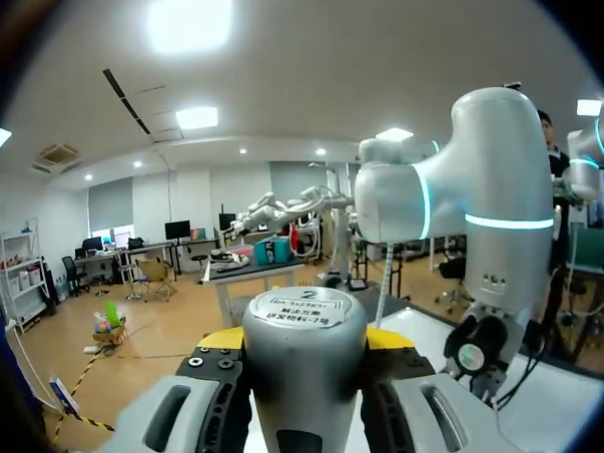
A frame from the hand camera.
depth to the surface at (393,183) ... 0.6 feet
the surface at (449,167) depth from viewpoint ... 0.5 feet
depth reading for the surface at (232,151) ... 13.4 feet
